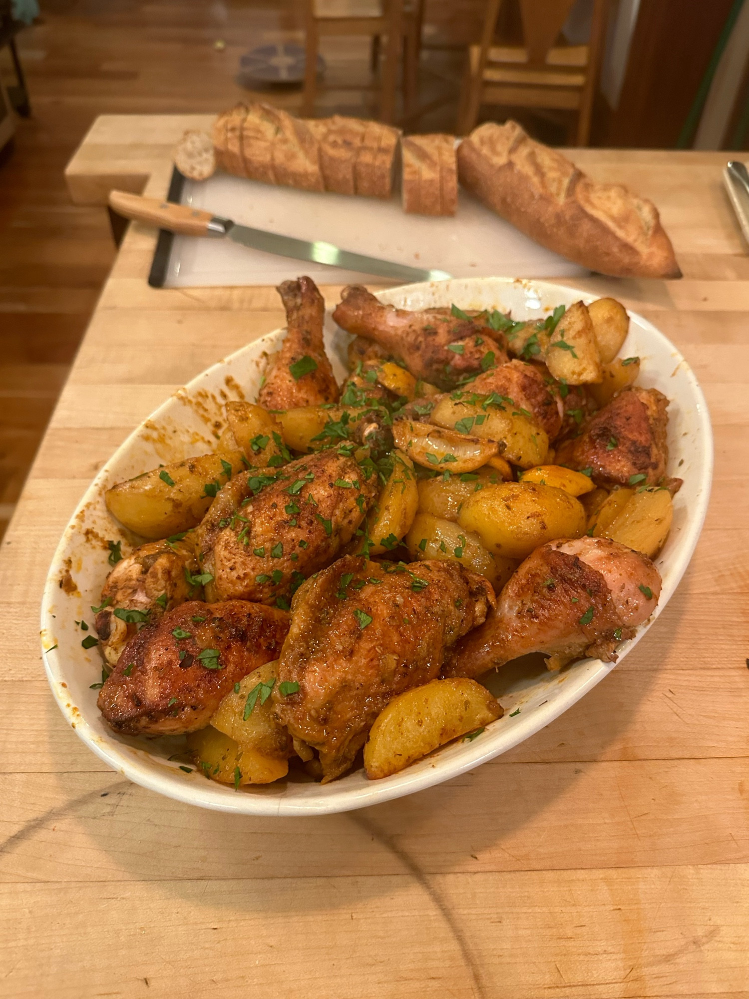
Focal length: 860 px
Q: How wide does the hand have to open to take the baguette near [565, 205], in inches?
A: Approximately 2.8 in.
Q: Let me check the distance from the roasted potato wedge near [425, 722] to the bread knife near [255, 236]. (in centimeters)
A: About 51.0 cm, straight-line.
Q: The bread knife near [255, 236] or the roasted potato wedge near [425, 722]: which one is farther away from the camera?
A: the bread knife
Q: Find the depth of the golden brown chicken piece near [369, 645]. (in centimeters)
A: About 39.7 cm from the camera.
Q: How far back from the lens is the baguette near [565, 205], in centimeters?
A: About 72.2 cm.
